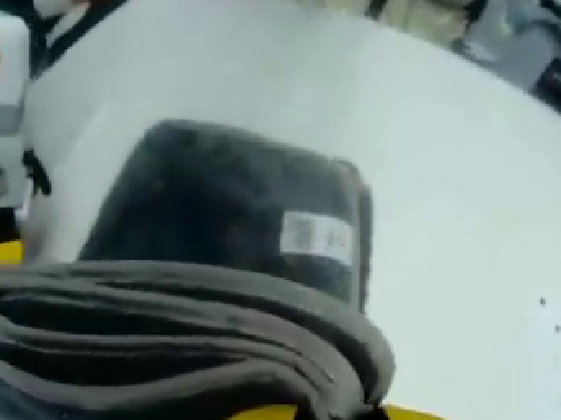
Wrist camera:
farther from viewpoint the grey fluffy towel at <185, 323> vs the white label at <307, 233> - The white label.
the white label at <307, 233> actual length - 49 mm.
